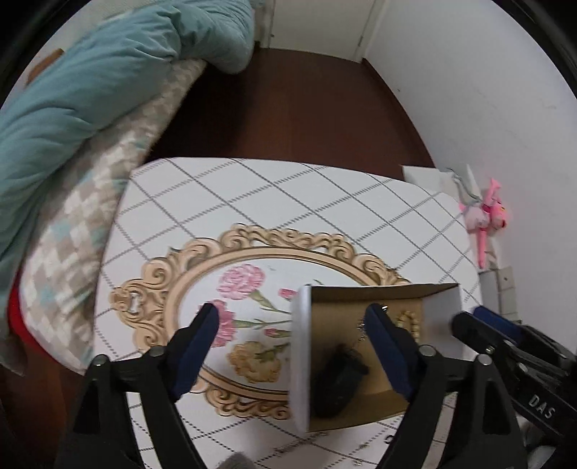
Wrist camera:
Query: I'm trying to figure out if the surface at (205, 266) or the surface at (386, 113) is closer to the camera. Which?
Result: The surface at (205, 266)
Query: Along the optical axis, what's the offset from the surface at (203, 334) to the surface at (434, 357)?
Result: -24 mm
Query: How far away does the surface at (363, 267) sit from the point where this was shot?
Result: 254 mm
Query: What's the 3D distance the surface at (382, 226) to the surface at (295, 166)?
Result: 144 mm
